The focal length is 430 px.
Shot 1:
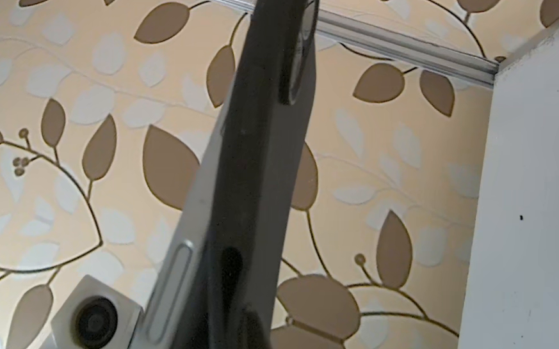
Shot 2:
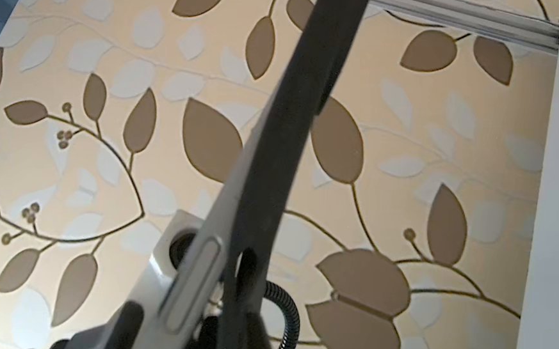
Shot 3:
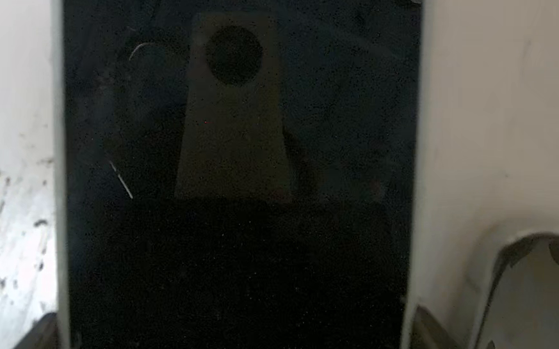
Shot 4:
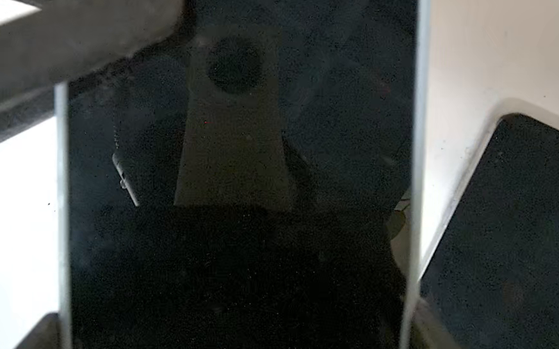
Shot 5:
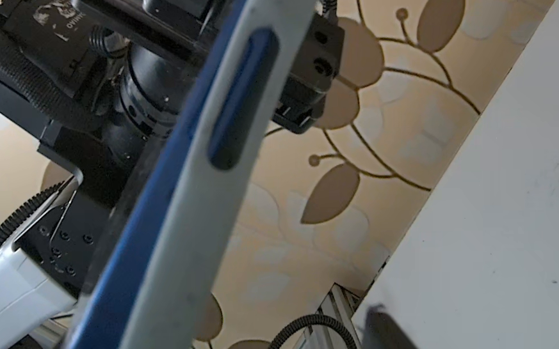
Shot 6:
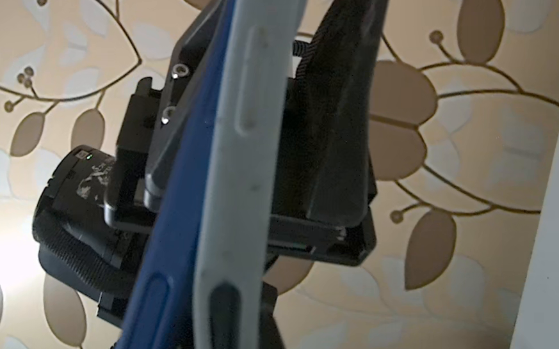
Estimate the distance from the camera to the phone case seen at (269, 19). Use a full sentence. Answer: The camera is 6.5 centimeters from the phone case seen at (269, 19).
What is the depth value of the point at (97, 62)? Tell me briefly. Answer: Looks like 62.2 centimeters.
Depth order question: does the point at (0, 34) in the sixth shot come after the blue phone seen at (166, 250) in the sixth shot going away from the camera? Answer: yes
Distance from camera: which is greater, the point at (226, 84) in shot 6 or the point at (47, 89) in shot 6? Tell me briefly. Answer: The point at (47, 89) in shot 6.
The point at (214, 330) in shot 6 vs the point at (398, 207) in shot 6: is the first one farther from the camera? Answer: no
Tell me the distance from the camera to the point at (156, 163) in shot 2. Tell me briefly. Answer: The depth is 72.3 centimeters.
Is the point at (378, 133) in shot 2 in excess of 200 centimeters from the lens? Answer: no
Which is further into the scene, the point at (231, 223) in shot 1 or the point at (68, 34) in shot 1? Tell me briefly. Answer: I'd go with the point at (68, 34) in shot 1.
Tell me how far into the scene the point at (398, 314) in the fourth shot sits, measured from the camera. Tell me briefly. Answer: I'd estimate 9.7 centimeters.
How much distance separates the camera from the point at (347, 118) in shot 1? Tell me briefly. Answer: Roughly 78.3 centimeters.
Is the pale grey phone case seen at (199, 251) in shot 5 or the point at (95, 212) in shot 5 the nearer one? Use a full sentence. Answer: It's the pale grey phone case seen at (199, 251) in shot 5.
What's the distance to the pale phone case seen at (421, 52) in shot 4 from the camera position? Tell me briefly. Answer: Estimated at 8.7 centimeters.
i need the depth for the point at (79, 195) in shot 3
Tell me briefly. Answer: About 8.4 centimeters from the camera.
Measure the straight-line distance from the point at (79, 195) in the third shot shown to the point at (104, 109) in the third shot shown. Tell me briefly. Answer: About 1.7 centimeters apart.
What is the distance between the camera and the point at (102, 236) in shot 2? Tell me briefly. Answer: Depth: 70.5 centimeters.
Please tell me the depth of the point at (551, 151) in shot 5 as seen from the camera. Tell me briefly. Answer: It's about 45.7 centimeters away.
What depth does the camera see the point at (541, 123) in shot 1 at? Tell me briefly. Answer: Close to 59.1 centimeters.
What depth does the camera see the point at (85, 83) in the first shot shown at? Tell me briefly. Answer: Somewhere near 74.6 centimeters.
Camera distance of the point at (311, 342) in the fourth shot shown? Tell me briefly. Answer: Close to 9.6 centimeters.
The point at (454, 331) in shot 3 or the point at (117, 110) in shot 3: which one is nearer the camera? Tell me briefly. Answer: Looks like the point at (117, 110) in shot 3.
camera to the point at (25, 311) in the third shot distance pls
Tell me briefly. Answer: Approximately 10.1 centimeters.
